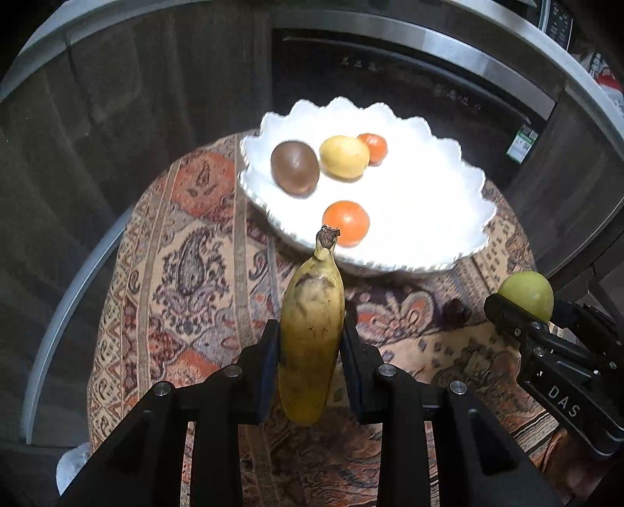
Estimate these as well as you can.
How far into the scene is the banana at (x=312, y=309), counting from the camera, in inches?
About 4.0 in.

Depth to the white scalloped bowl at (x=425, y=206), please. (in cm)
About 27.1 cm.

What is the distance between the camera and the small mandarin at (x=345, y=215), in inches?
About 8.3 in.

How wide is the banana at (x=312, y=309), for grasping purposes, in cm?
About 2.8 cm.

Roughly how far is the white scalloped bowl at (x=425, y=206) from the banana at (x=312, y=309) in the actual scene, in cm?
About 24.2 cm.

